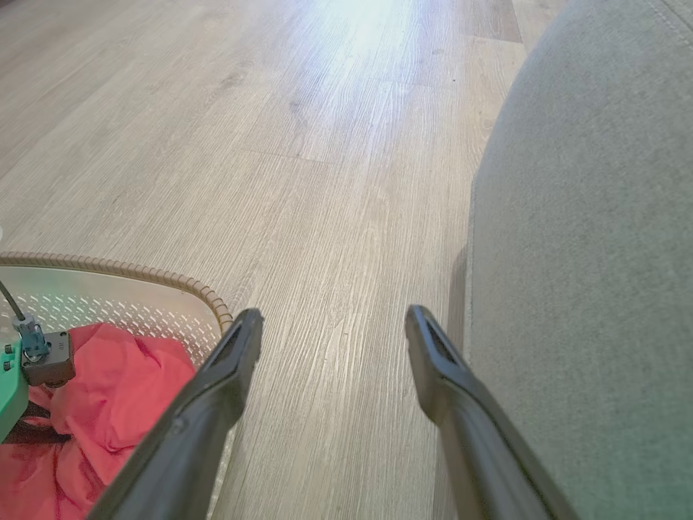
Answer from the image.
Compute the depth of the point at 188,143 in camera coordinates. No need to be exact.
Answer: ~0.61 meters
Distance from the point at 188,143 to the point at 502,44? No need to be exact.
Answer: ~0.81 meters
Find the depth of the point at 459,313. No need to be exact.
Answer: ~0.44 meters
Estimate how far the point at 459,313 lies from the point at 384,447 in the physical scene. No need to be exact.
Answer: ~0.18 meters
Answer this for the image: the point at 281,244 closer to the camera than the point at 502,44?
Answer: yes
